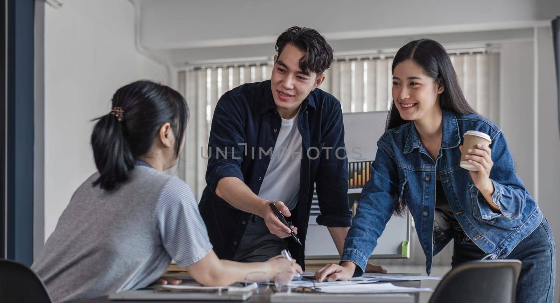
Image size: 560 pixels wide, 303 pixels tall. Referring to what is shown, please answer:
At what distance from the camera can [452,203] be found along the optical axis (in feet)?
5.25

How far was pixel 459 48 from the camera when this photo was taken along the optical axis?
480 cm

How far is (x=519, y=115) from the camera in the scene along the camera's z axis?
4.69m

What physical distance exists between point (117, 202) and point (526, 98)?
4408mm

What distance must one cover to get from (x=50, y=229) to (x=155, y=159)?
267 centimetres

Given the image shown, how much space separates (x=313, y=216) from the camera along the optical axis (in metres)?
2.96

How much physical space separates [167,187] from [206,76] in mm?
4372

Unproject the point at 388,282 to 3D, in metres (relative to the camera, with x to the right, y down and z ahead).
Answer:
(0.29, 0.35, 1.40)

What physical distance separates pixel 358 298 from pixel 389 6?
3749 millimetres

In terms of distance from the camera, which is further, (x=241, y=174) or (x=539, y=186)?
(x=539, y=186)

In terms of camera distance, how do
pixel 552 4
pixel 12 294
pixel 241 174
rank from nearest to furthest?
pixel 12 294 → pixel 241 174 → pixel 552 4

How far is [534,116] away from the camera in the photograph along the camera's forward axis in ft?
14.8

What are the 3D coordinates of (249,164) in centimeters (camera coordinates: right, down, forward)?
(-12, 5, 203)

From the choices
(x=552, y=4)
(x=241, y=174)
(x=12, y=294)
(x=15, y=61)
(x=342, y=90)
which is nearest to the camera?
(x=12, y=294)

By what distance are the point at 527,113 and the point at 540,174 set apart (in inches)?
25.5

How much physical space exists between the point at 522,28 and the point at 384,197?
3699 millimetres

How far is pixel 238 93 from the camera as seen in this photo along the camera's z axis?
208 cm

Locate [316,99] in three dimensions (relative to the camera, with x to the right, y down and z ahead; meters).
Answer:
(0.15, -0.21, 2.09)

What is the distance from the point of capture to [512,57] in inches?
187

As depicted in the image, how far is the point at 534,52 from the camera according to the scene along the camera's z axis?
14.7 ft

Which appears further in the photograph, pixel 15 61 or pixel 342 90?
pixel 342 90

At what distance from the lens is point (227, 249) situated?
201cm

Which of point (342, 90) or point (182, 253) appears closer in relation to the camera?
point (182, 253)
